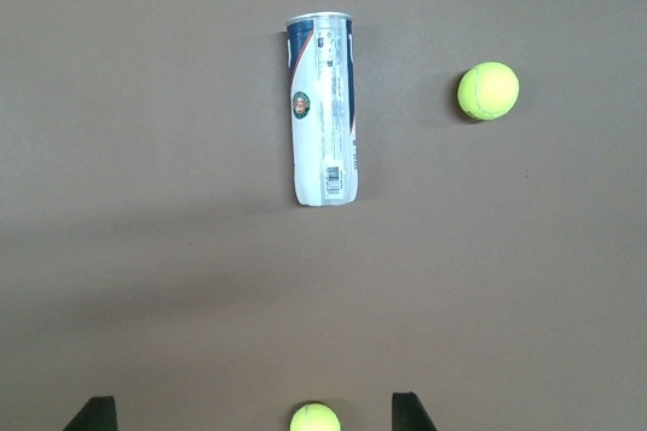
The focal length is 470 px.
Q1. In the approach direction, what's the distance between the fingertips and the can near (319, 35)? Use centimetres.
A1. 36.5 centimetres

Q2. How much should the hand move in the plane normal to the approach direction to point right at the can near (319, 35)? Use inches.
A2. right 2.0 inches, up 9.0 inches

